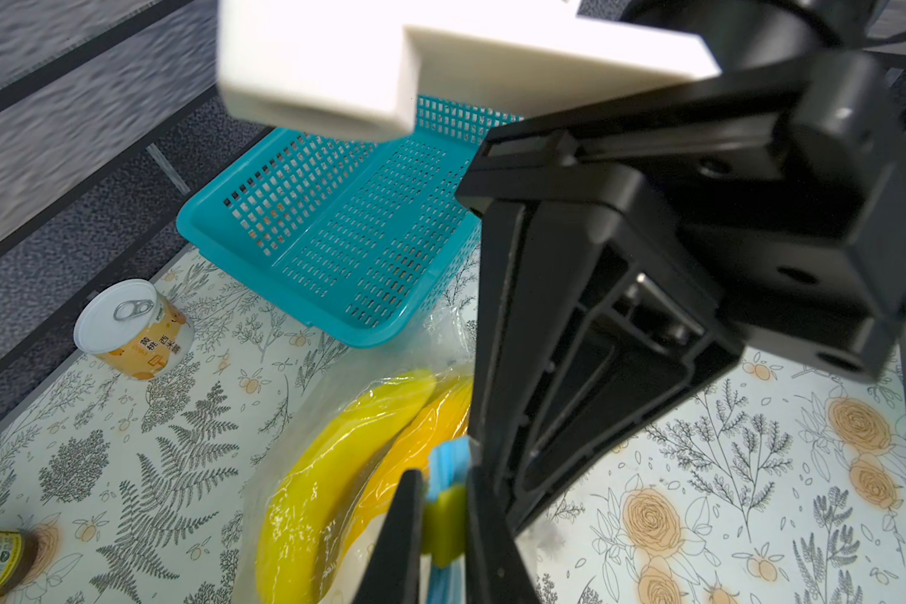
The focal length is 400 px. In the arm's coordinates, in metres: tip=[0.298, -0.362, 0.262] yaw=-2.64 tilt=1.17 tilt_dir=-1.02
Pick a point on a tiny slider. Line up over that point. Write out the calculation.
Tiny slider: pixel (447, 516)
Spot straight below the gripper: (438, 486)
Gap right in the picture ≈ 0.003 m
Gap up in the picture ≈ -0.007 m
Picture right, in the arm's axes = (cos(yaw), sin(yaw)) = (cos(-2.64), sin(-2.64)) = (-0.877, -0.481)
Picture up, in the arm's axes = (-sin(yaw), cos(yaw)) = (0.481, -0.877)
Move = gap right × picture right + gap up × picture up = 0.003 × (-0.877, -0.481) + (-0.007) × (0.481, -0.877) = (-0.006, 0.005) m
Target = tip + move = (0.298, -0.362) + (-0.006, 0.005) = (0.292, -0.357) m
Distance to move = √((-0.006)² + 0.005²) = 0.008 m
Lined up to begin with (within 0.02 m)? 0.008 < 0.02, so yes
